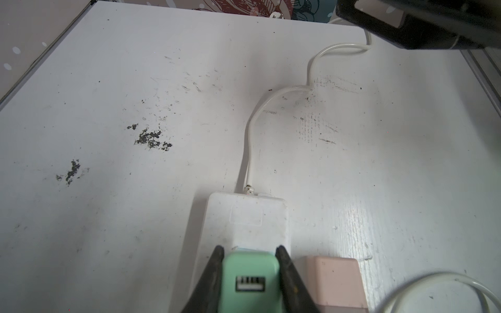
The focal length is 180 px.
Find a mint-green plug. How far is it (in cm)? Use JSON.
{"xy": [249, 273], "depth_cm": 7.4}
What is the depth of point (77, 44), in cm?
30.0
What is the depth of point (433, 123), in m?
0.248
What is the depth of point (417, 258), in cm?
17.7
